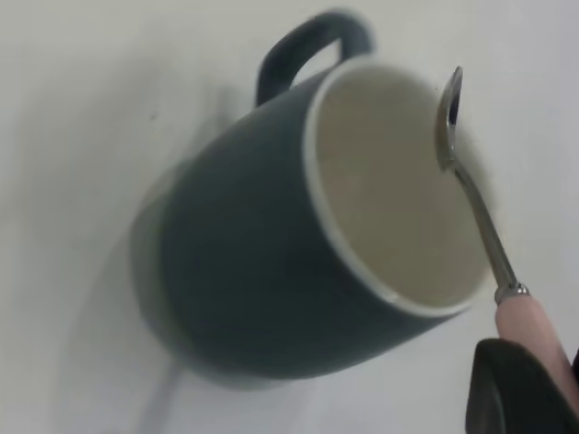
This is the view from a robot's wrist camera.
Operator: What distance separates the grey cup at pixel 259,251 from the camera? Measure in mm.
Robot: 193 mm.
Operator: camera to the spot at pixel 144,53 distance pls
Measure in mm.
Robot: 271 mm.
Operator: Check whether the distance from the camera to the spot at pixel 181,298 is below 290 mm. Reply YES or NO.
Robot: YES.
